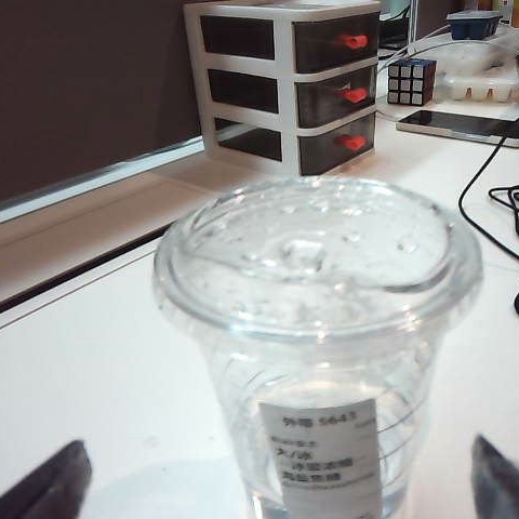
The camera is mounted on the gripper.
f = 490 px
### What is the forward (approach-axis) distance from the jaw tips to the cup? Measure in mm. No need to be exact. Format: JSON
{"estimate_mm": 43}

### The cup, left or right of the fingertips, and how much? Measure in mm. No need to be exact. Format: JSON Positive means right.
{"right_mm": 7}

